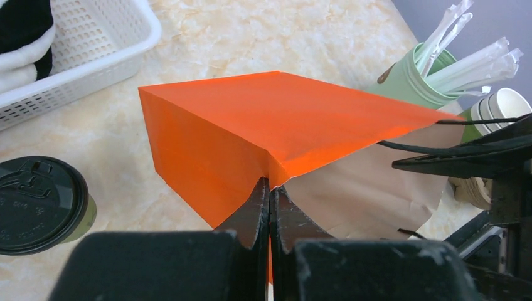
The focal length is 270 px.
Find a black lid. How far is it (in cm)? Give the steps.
Location: (43, 186)
Endpoints: (43, 157), (43, 249)
Apparent span = 249 − 157 = 92 px
True span ≈ 8.4 cm
Distance = focal length × true span ÷ apparent span = 270 × 8.4 ÷ 92 = 24.7 cm
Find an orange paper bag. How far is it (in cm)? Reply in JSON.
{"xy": [278, 125], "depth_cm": 17.3}
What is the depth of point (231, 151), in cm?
16.3
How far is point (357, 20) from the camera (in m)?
0.654
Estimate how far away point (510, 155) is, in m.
0.177
